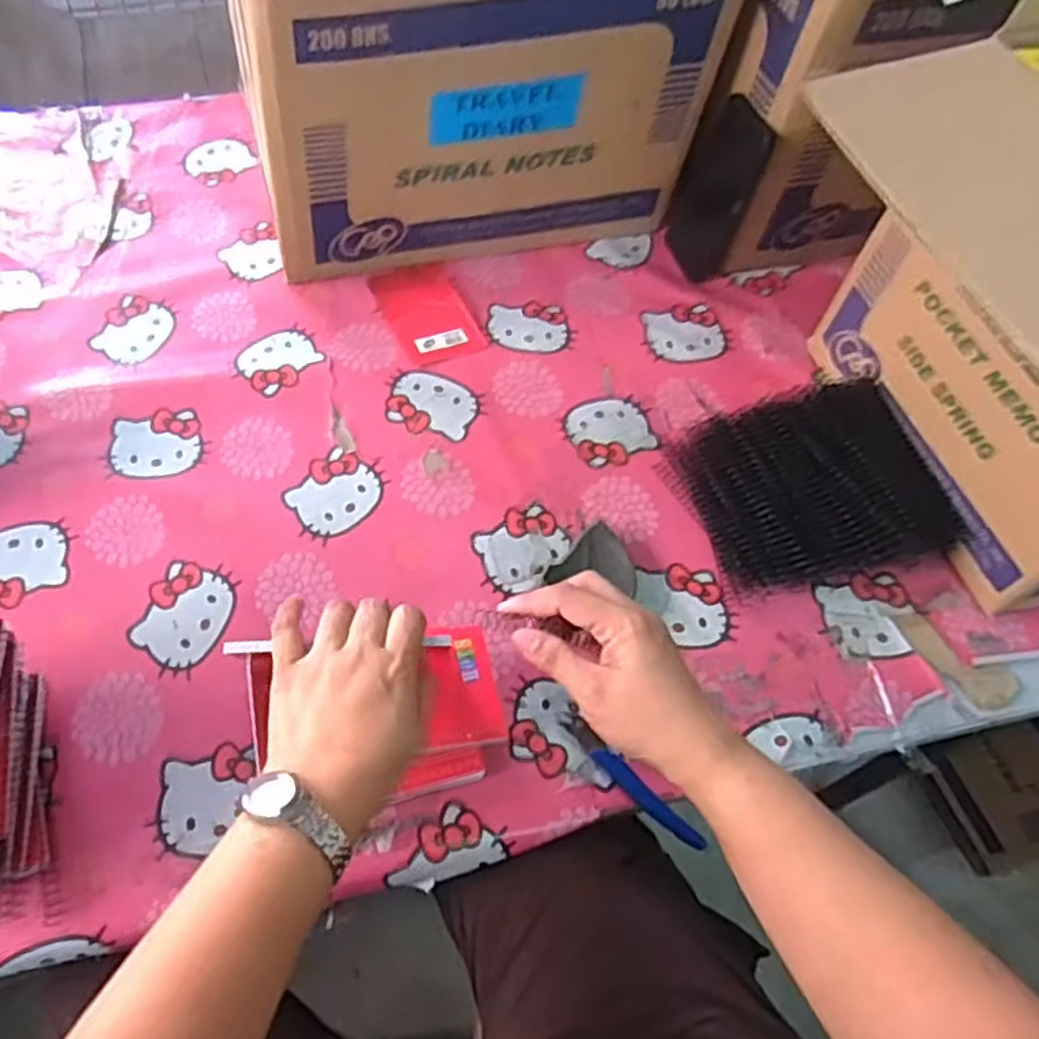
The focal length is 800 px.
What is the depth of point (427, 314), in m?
0.80
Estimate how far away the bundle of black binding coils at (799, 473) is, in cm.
67.5
